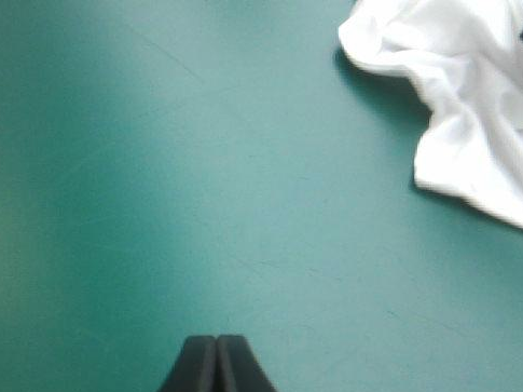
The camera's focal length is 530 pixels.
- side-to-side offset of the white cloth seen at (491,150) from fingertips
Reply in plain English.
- Lining my fingers up with the white cloth takes a sideways move of 21.3 centimeters right.
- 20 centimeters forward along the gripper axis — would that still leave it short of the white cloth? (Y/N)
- Y
